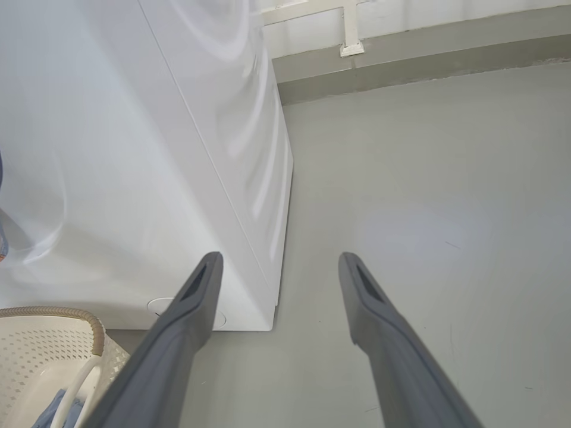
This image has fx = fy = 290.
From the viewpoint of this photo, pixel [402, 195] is 0.549 meters away.
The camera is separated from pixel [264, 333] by 0.431 meters.
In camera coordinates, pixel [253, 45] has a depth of 0.399 meters.
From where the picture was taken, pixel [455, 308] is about 0.392 meters away.
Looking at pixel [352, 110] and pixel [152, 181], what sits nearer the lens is pixel [152, 181].
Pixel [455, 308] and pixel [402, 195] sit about 0.225 meters from each other.
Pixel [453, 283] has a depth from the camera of 0.416 meters.
